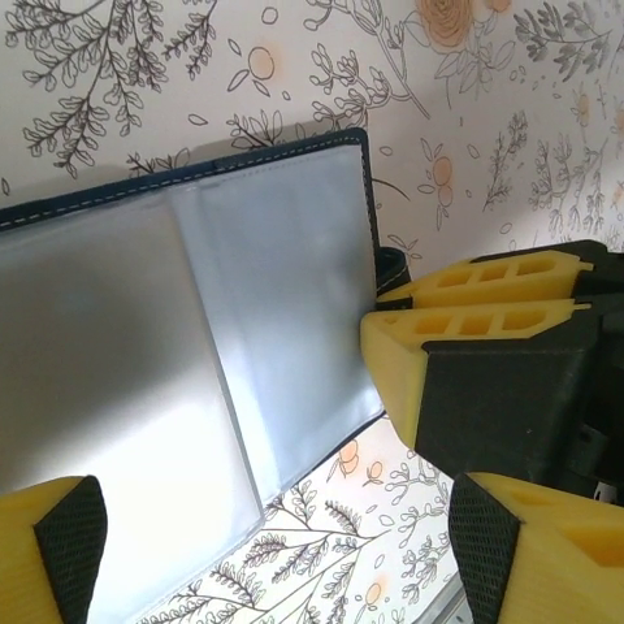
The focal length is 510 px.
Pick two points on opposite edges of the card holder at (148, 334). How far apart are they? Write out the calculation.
Physical size ≈ 10.7 cm
Opposite edges: (87, 191), (177, 587)
Size in pixels = √((177 - 87)² + (587 - 191)²) = 406 px
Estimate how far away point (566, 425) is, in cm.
11.8
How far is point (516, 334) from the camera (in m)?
0.121
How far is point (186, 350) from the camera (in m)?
0.126
